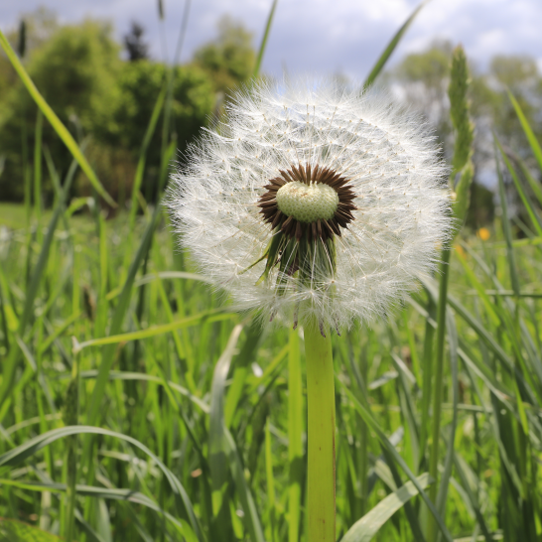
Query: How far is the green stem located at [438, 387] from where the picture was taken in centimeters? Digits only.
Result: 12.7
